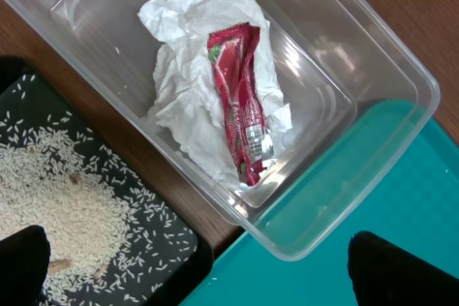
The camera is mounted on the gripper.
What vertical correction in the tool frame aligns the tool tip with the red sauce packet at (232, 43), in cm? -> Up 2.2 cm
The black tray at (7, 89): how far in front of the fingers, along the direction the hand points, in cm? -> 21.8 cm
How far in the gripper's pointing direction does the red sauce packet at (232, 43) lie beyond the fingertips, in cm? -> 20.9 cm
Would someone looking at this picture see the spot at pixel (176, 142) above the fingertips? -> Yes
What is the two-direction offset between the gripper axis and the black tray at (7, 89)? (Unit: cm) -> Left 18.7 cm, then down 2.3 cm
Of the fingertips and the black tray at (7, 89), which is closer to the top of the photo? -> The black tray at (7, 89)
